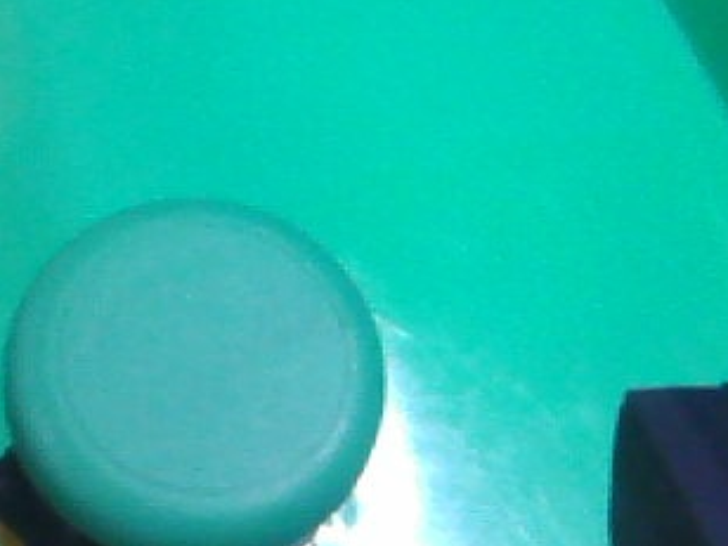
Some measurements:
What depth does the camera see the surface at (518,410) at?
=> about 0.206 m
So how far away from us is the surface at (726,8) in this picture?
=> about 0.249 m
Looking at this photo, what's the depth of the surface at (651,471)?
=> about 0.107 m
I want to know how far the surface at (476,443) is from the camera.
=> about 0.201 m
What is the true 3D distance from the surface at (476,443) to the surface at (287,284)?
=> about 0.089 m
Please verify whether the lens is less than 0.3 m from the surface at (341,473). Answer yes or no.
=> yes
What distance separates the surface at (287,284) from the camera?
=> about 0.120 m
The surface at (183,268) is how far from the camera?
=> about 0.119 m
